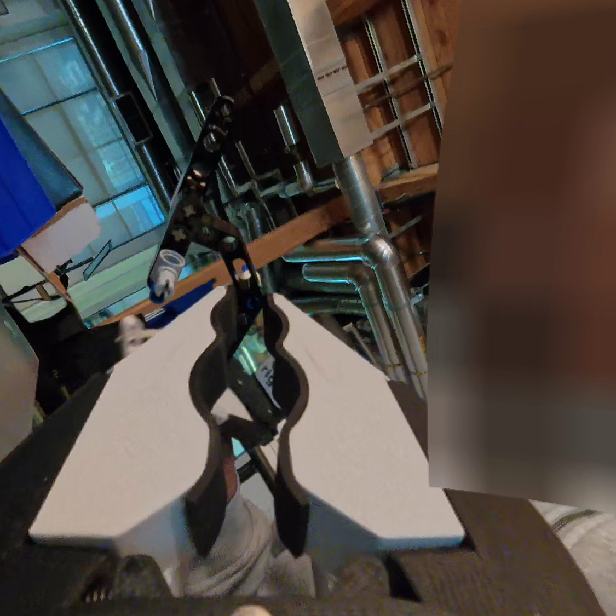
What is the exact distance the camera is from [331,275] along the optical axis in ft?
11.078

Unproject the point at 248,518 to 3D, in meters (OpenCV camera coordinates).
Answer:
(-0.049, 0.169, 0.338)

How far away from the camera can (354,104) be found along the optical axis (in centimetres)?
293.7

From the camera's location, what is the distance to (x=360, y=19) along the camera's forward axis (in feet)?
11.042

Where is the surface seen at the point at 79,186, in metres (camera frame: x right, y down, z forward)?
(-0.239, -0.123, 0.439)

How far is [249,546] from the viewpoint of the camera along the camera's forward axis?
320mm

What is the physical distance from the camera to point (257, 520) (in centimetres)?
34.5

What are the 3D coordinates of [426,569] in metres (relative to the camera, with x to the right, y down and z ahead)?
(0.016, 0.036, 0.061)

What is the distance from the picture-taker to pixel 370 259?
293.8 centimetres

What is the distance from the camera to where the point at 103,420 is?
0.078 meters

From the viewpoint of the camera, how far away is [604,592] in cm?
23.4

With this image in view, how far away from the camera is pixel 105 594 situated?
0.181 ft
